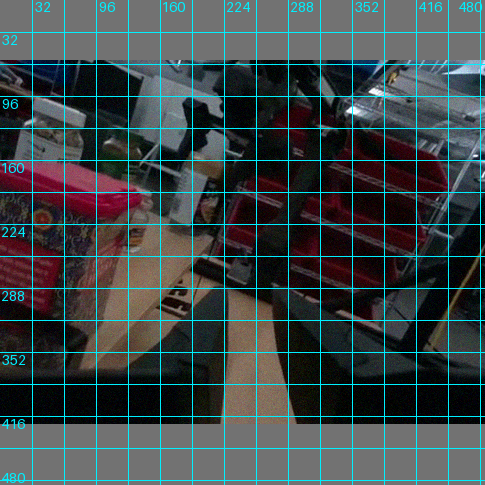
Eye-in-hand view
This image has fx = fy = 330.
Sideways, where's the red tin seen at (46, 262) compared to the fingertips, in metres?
left by 0.078
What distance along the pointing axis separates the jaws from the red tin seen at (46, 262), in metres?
0.021
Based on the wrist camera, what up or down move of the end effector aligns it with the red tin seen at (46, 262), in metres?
up by 0.005
